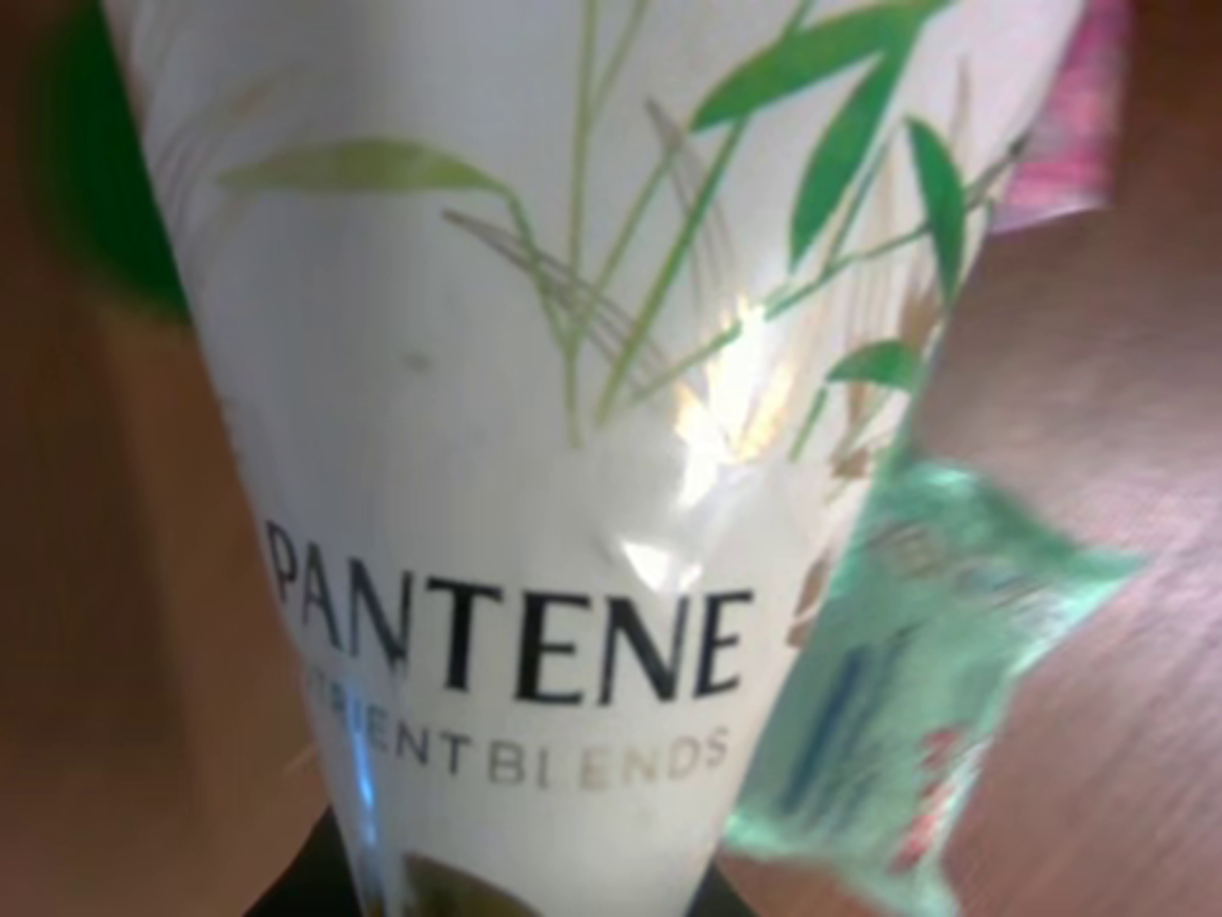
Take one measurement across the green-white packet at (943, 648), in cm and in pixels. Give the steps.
Physical size ≈ 12.3 cm
Endpoints: (830, 866), (1019, 505)
Size in pixels = √((1019 - 830)² + (866 - 505)²) = 407 px
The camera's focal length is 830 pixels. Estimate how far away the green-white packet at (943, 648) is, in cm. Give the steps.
Depth = focal length × physical size / size in pixels = 830 × 12.3 / 407 = 25.1 cm
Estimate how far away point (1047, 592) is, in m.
0.241
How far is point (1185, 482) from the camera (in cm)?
23.6
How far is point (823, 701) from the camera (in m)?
0.245
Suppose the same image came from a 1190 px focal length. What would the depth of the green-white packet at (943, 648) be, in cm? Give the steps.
Depth = focal length × physical size / size in pixels = 1190 × 12.3 / 407 = 36.0 cm
